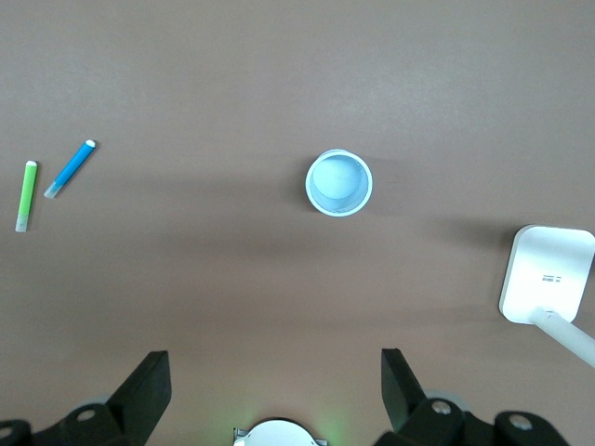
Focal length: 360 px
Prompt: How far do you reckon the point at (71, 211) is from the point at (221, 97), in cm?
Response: 33.9cm

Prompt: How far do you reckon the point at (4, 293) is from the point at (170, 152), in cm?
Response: 44.0cm

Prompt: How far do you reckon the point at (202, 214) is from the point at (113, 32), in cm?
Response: 31.5cm

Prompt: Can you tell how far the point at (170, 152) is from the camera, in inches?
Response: 23.4in

